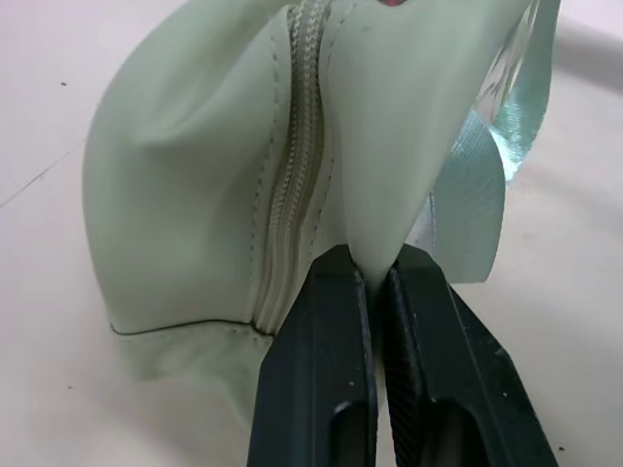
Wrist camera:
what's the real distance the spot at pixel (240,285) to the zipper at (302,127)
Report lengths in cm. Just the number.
4.1
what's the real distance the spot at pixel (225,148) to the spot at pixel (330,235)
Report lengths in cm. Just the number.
2.8
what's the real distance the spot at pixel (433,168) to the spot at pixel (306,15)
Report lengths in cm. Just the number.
3.7
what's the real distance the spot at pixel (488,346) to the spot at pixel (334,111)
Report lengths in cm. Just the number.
4.9
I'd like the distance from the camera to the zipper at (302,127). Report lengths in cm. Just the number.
9.1
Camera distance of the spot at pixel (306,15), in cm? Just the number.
8.6
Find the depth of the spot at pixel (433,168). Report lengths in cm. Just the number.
8.0
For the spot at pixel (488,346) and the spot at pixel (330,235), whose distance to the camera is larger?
spot at pixel (330,235)
